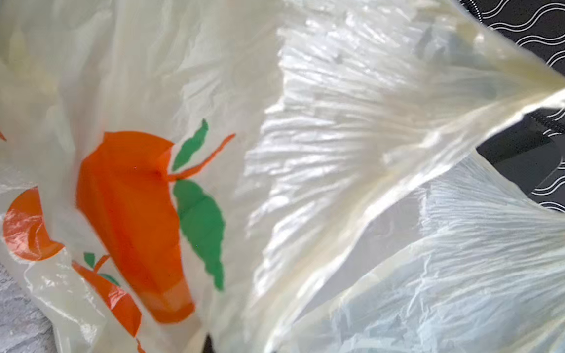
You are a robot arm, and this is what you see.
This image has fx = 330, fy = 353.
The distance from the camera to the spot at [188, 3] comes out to 7 cm.
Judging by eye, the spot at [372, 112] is 7 cm from the camera.
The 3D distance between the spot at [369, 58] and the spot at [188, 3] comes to 4 cm.
